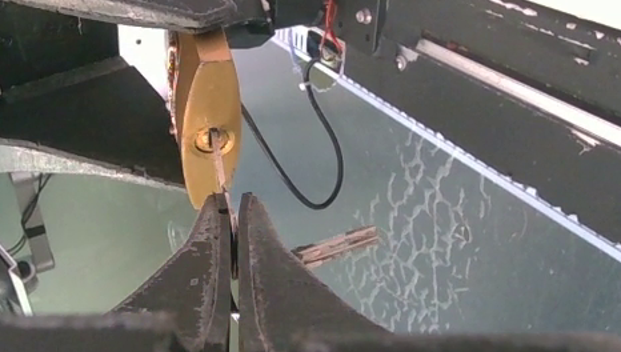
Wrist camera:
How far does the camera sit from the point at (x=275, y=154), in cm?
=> The estimated depth of the point at (x=275, y=154) from the camera is 74.1 cm.
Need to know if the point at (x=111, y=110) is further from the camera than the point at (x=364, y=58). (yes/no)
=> no
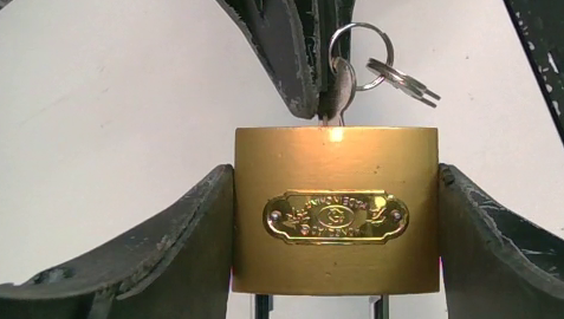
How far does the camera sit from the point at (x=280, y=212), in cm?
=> The estimated depth of the point at (x=280, y=212) from the camera is 13.7 cm.
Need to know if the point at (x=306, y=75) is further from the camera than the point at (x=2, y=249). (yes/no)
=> no
